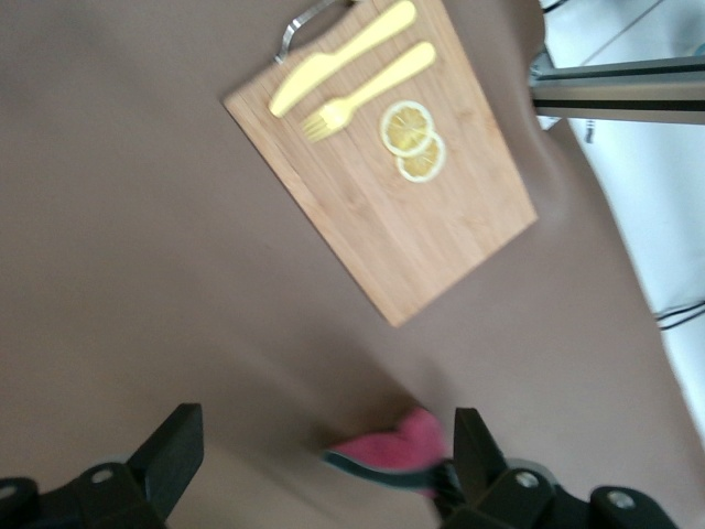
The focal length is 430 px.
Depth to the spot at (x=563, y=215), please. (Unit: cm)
58.7 cm.
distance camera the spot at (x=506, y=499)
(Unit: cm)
9.7 cm.
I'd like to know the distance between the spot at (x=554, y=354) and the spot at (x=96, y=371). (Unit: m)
0.639 m.
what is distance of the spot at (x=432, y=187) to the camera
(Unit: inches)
19.8 in.
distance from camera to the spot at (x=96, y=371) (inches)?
18.5 in.
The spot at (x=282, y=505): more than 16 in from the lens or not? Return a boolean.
True
